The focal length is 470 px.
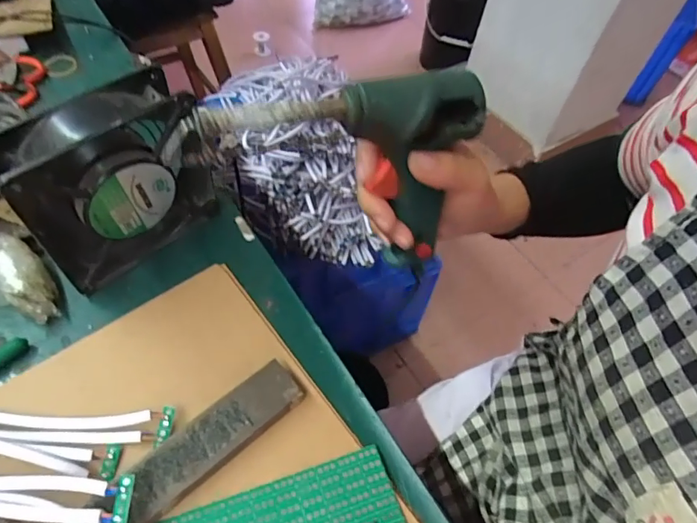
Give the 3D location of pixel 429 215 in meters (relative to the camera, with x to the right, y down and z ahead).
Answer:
(0.057, -0.033, 0.334)

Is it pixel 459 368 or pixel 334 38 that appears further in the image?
pixel 334 38

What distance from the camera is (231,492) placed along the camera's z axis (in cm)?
26.1

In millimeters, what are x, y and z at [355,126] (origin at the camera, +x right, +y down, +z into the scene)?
(4, -78, 271)

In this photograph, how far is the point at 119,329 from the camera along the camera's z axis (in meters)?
0.31

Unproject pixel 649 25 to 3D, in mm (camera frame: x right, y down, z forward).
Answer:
(816, -639, 1280)

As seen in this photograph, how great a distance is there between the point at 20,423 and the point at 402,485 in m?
0.22

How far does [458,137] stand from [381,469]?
0.21 metres

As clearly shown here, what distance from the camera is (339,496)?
26.3 cm

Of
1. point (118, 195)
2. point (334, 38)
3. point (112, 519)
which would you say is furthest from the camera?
point (334, 38)

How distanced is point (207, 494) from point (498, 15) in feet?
5.17

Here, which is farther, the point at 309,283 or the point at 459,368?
the point at 459,368

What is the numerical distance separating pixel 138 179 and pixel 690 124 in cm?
32.3

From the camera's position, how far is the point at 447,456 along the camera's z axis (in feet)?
1.35

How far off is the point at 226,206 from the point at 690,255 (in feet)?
1.02

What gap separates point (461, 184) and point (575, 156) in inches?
7.95

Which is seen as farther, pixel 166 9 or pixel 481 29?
pixel 481 29

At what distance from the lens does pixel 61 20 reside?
494 millimetres

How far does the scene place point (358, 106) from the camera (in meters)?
0.26

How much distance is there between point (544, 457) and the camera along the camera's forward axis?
0.35 meters

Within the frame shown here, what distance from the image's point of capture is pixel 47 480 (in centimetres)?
23.1

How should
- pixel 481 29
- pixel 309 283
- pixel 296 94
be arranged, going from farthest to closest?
pixel 481 29 → pixel 309 283 → pixel 296 94

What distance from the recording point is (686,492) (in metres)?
0.20
